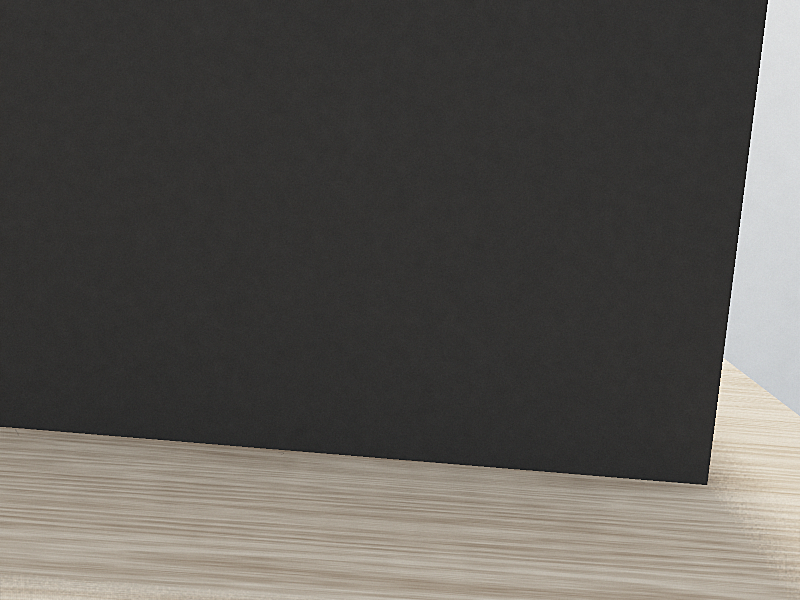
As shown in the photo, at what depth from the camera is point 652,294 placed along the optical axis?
429 millimetres

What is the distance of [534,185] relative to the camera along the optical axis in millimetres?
423

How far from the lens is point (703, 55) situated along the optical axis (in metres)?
0.417

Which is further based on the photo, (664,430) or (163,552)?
(664,430)

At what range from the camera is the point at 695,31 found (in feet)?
1.365

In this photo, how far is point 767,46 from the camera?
2.701 meters

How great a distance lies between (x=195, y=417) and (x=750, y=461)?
194 mm

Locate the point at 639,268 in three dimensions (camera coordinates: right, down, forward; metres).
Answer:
(0.076, -0.010, 0.427)

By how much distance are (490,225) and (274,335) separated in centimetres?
7.7

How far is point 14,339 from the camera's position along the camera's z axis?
43.1cm

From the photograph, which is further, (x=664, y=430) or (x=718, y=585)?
(x=664, y=430)

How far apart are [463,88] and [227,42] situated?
74 millimetres

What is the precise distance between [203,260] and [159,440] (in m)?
0.060

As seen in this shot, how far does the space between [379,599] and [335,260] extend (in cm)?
13.8

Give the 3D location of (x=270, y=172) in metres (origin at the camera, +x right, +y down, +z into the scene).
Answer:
(-0.041, -0.040, 0.422)

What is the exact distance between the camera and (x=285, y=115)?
42.0cm

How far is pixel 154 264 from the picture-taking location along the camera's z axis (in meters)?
0.427

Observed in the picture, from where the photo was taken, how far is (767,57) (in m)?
2.704

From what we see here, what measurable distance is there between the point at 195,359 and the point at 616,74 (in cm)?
16.0

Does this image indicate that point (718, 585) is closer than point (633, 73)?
Yes

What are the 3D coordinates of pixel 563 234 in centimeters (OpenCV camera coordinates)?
(5.2, -2.1, 42.6)
